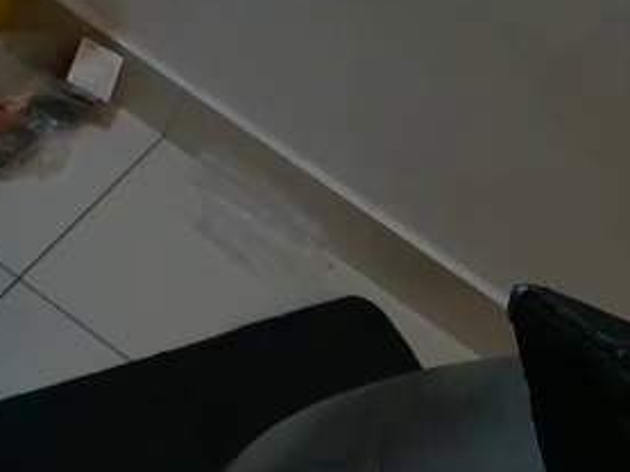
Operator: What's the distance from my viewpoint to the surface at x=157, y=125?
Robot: 1257 millimeters
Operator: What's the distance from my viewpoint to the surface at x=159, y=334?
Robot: 1056 millimeters
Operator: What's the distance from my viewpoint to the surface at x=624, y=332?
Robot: 101 millimeters
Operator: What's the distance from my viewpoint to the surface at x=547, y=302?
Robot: 107 millimeters
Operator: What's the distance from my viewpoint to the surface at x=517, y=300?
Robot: 113 millimeters
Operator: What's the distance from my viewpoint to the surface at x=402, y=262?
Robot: 1290 millimeters
